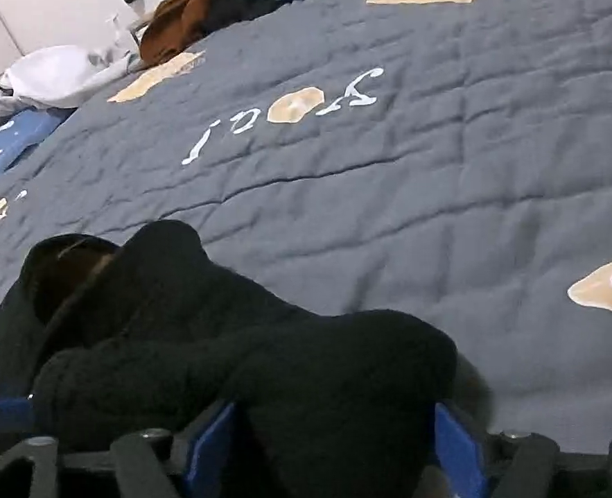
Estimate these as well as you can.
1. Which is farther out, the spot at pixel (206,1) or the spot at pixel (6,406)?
The spot at pixel (206,1).
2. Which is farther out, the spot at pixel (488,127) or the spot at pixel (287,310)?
The spot at pixel (488,127).
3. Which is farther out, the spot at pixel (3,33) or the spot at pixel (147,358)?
The spot at pixel (3,33).
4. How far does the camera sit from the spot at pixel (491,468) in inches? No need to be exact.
3 in.
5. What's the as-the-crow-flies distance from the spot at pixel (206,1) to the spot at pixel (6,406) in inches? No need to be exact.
41 in.
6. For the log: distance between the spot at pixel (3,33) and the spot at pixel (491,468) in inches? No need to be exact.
112 in.
